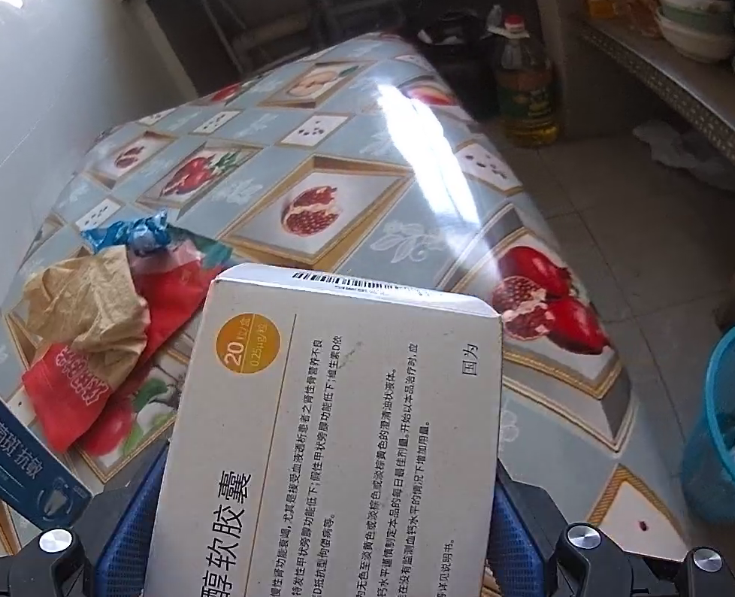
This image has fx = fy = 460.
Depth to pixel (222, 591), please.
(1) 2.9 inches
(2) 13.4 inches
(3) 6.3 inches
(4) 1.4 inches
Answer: 1
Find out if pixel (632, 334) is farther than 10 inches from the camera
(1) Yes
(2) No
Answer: 1
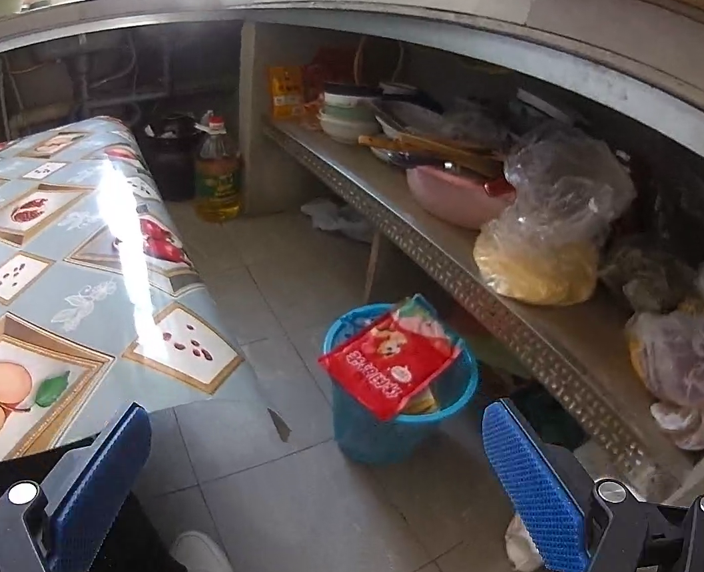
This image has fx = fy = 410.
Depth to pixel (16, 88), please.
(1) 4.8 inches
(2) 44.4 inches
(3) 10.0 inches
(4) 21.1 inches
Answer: 2
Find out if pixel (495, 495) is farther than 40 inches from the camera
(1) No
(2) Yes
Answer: 1
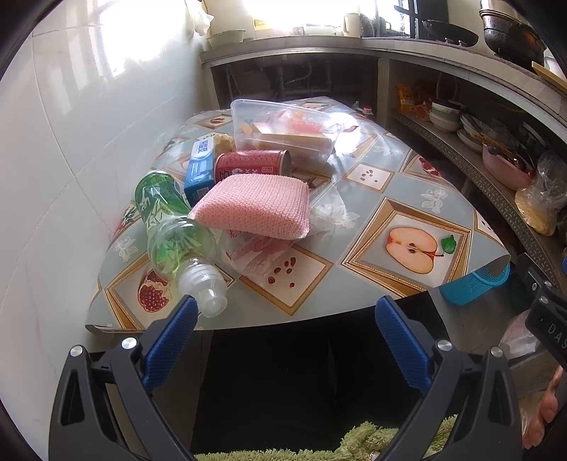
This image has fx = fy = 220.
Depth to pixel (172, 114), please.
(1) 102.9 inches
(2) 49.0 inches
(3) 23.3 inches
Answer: 3
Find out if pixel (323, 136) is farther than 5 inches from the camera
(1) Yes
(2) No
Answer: 1
